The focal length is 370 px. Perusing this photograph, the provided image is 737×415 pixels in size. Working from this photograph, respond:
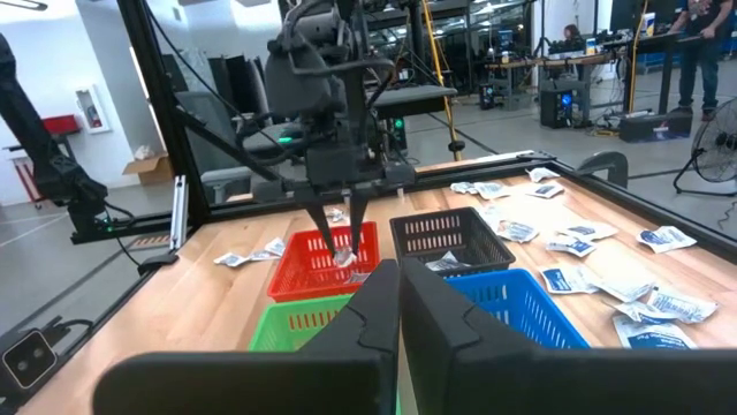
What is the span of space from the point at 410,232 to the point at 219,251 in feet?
1.099

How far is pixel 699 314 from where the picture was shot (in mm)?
327

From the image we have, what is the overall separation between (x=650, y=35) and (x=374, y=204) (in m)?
3.537

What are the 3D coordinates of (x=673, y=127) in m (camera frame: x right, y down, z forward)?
(2.425, -0.648, 2.930)

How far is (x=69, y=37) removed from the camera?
3270mm

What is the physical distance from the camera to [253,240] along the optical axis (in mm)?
653

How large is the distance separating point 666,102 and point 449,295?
4.019 meters

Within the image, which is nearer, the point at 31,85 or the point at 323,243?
the point at 323,243

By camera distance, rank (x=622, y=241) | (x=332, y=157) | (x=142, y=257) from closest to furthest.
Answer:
(x=332, y=157)
(x=622, y=241)
(x=142, y=257)

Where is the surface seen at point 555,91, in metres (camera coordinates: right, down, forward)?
(1.721, -1.074, 3.393)

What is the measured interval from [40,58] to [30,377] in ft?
13.416

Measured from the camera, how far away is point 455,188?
2.420 feet

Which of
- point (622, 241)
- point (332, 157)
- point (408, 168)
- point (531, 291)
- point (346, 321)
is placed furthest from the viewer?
point (622, 241)

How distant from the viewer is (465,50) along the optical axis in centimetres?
389.8

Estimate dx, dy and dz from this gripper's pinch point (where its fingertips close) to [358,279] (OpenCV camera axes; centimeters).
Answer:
(-2.1, 6.9, 35.5)

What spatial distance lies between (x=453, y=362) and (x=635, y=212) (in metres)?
0.596

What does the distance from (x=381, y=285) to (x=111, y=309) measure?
1.795 ft

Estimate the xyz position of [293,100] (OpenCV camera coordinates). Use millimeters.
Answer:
(-66, -96, 332)

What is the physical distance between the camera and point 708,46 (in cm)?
290.0

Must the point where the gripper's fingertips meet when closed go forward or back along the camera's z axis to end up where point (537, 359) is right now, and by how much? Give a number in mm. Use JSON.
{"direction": "back", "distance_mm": 70}

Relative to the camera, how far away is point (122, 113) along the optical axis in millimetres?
3613

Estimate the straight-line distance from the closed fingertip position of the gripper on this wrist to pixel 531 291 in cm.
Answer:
25.7

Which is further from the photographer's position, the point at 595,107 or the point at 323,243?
the point at 595,107

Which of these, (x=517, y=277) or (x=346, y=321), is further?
(x=517, y=277)

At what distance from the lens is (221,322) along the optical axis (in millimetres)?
434

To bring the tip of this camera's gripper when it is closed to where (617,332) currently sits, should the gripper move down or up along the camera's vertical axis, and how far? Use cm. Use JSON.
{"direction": "down", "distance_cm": 9.0}

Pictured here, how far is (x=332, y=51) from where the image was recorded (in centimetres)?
38.1
